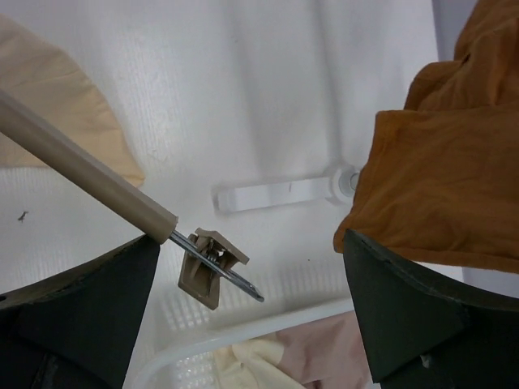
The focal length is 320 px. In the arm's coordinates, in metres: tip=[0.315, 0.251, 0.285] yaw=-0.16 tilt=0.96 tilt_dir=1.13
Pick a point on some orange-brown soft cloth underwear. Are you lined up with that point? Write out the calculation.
Orange-brown soft cloth underwear: pixel (436, 196)
Going straight down, the gripper lands at: (178, 220)
Gap right in the picture ~ 0.117 m
Gap up in the picture ~ 0.020 m
Picture right, in the arm's axes = (cos(yaw), sin(yaw)) = (cos(-0.16), sin(-0.16)) = (0.987, -0.159)
Picture up, in the arm's axes = (-sin(yaw), cos(yaw)) = (0.159, 0.987)
Move = gap right * picture right + gap up * picture up = 0.117 * (0.987, -0.159) + 0.020 * (0.159, 0.987) = (0.119, 0.001) m
New position = tip + move = (0.315, 0.251) + (0.119, 0.001) = (0.434, 0.252) m
Length of the move = sqrt(0.119**2 + 0.001**2) = 0.119 m
Lined up (within 0.02 m)? 0.119 >= 0.02, so no
